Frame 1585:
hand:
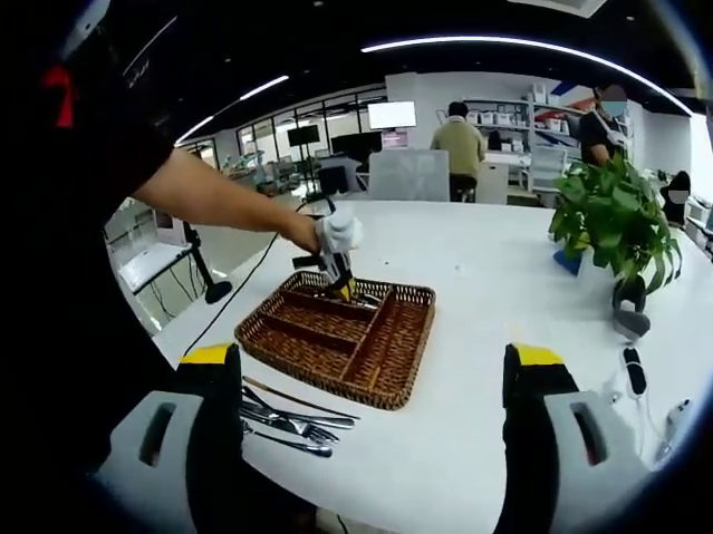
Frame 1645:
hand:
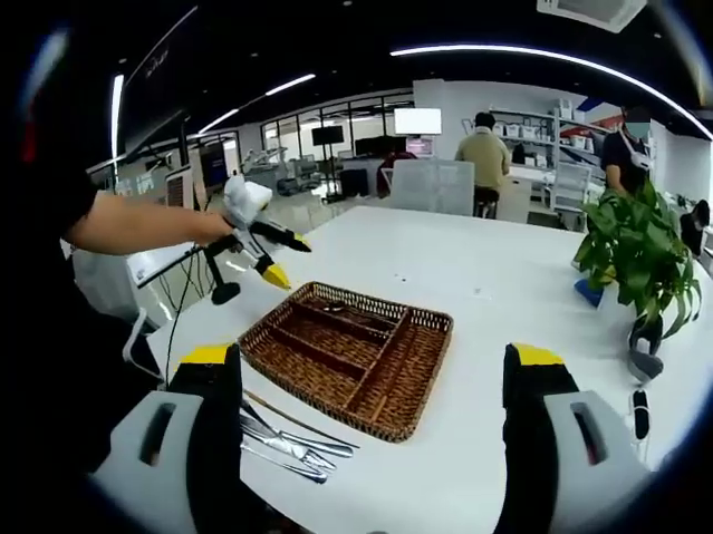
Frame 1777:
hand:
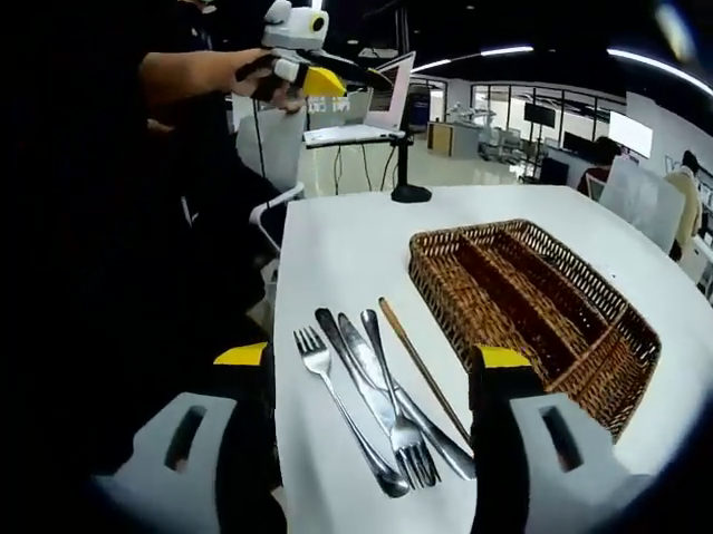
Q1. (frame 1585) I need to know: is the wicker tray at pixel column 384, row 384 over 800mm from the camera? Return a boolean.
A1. False

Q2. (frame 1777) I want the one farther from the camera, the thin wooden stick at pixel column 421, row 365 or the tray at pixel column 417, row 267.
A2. The tray

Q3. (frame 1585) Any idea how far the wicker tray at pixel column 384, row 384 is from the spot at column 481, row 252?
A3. About 511mm

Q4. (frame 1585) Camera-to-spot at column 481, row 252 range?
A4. About 650mm

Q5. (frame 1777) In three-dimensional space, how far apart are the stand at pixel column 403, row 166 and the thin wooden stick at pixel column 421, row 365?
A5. About 723mm

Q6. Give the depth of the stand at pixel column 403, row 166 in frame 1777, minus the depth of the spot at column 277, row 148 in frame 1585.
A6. -4688mm

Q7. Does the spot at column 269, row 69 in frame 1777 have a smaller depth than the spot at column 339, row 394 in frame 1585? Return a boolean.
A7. True

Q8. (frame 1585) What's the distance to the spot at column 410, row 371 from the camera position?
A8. About 309mm

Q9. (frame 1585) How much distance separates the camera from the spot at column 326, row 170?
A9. About 4438mm

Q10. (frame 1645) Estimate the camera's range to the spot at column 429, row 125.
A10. About 2639mm

